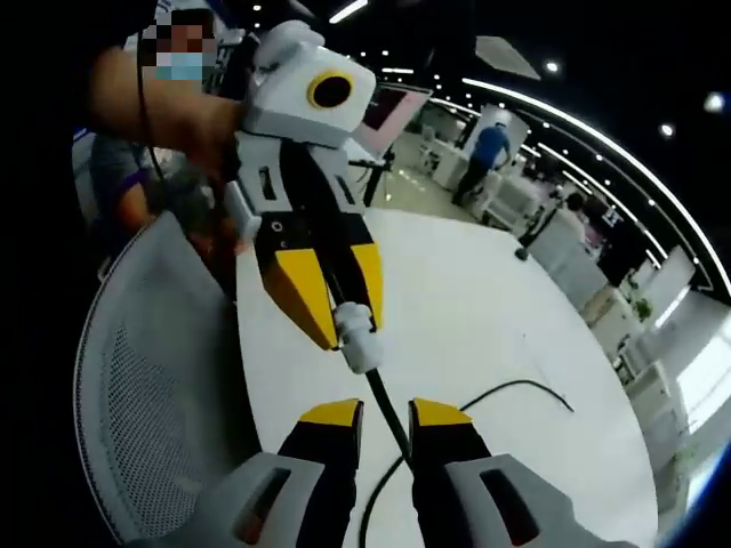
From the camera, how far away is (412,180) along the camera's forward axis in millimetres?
3683

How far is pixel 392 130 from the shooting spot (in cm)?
54.9

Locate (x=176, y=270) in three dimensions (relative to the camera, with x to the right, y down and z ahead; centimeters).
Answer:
(-24.1, -1.6, 21.8)

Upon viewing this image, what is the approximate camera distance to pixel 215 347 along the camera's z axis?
0.870ft

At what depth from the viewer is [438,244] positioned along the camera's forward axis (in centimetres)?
68.8

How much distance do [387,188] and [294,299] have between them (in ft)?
10.420

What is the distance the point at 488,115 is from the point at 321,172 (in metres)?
6.354

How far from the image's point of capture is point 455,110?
15.778 ft

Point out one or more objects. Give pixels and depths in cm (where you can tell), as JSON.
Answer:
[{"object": "gland", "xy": [354, 338], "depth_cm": 10.9}, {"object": "mesh chair", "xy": [149, 399]}, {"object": "cable", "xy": [387, 413]}]

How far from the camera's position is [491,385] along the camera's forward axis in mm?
382

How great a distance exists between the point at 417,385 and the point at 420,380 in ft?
0.035

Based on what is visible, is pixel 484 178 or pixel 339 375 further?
pixel 484 178

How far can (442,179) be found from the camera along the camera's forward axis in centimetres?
382.6

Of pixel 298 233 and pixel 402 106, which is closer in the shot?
pixel 298 233

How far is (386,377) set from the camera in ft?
1.089

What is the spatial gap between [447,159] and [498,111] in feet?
8.616

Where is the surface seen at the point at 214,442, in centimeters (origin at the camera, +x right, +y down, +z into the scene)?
(-18.4, 18.1, 18.1)

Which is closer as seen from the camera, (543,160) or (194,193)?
(194,193)
